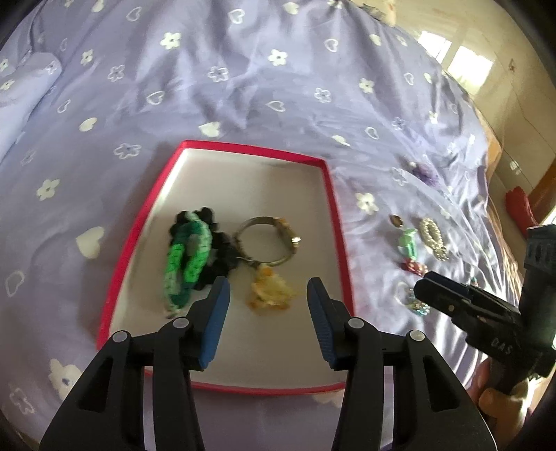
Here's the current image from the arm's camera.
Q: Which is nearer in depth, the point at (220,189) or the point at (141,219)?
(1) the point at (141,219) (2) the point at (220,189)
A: 1
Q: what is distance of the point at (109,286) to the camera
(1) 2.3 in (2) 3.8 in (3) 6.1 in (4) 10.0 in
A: 3
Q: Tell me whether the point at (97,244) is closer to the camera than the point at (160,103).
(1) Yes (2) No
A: 1
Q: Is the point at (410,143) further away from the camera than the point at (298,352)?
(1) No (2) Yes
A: 2
